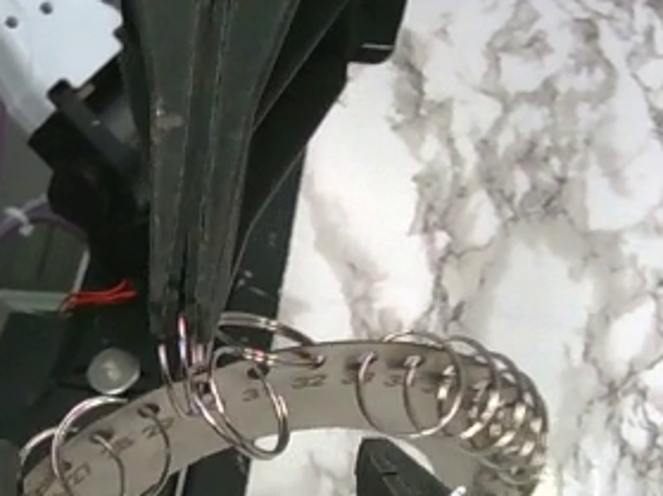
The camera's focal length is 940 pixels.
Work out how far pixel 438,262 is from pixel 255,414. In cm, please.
approx. 39.2 centimeters
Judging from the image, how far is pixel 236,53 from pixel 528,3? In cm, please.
approx. 57.8 centimeters
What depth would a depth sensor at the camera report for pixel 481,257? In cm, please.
approx. 55.9 centimeters
